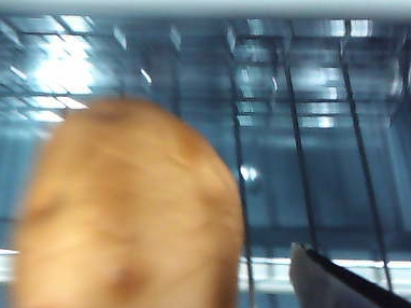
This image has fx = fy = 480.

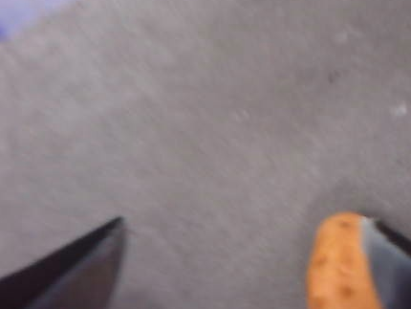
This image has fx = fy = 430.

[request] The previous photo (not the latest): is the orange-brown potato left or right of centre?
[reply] Left.
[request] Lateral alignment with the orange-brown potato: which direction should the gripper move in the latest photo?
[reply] Right.
